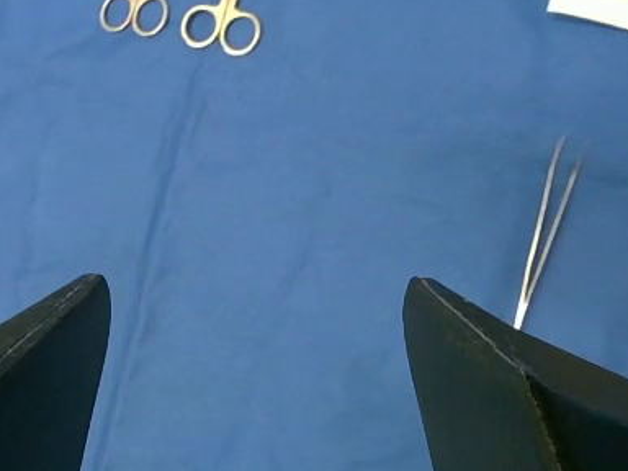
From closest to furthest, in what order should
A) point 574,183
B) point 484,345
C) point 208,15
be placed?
point 484,345, point 574,183, point 208,15

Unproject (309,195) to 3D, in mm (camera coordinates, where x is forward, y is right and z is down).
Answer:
(373, -3, -23)

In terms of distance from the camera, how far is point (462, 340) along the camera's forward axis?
10.7 cm

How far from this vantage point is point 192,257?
15.23 inches

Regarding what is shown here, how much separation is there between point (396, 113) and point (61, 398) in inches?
11.21

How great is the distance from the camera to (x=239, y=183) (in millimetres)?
383

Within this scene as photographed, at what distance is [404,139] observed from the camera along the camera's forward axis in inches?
14.26

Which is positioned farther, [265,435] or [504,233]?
[265,435]

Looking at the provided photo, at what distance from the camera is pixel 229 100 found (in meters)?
0.39

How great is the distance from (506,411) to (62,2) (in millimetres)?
435

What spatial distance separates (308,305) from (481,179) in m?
0.12

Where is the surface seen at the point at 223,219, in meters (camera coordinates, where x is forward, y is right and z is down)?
(0.384, -0.055, -0.010)

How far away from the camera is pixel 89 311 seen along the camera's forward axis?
0.13 meters

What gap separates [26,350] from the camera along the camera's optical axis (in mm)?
96

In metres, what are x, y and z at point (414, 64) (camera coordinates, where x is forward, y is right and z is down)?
(0.364, 0.056, -0.097)

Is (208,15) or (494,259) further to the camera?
(208,15)

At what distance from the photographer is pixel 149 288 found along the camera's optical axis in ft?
1.29

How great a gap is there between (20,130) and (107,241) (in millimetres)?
107

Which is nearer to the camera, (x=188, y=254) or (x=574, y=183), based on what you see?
(x=574, y=183)

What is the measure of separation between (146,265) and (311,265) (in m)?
0.10

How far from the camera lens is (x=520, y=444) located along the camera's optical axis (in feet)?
0.28

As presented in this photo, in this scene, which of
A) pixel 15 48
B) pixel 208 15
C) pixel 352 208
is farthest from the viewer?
pixel 15 48

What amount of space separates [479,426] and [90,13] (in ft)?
1.34
